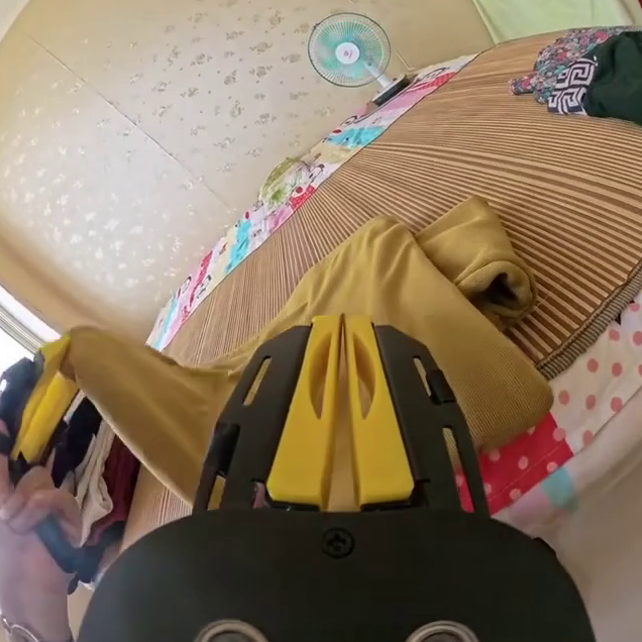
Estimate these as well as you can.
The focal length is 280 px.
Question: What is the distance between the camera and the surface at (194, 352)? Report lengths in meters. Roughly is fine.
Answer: ~0.8 metres

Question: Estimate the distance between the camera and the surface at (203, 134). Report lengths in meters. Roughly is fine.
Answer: ~1.4 metres

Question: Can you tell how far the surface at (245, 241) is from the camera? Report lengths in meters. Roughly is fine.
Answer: ~1.2 metres

